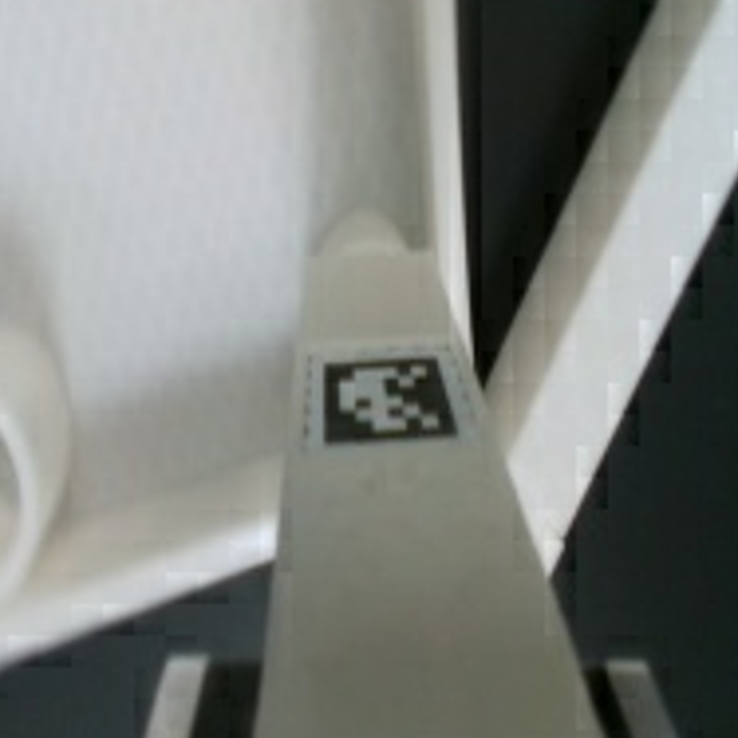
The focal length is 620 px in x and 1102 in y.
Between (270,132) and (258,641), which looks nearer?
(270,132)

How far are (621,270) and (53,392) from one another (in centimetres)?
15.6

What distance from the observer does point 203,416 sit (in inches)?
7.21

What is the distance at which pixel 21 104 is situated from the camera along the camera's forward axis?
0.166 meters

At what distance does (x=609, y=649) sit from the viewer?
0.210 metres

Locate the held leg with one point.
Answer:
(408, 613)

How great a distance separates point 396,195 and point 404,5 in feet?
0.093

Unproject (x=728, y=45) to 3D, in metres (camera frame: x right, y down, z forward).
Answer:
(0.085, -0.043, 0.150)

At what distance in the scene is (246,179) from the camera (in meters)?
0.172

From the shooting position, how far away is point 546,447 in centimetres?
16.4

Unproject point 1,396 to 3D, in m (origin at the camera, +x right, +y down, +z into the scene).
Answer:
(-0.099, 0.004, 0.168)

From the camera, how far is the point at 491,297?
0.185m

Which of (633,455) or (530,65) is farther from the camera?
(633,455)

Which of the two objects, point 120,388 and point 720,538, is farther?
point 720,538

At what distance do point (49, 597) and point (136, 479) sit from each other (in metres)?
0.033

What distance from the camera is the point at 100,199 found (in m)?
0.171

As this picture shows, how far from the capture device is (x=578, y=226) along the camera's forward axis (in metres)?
0.172
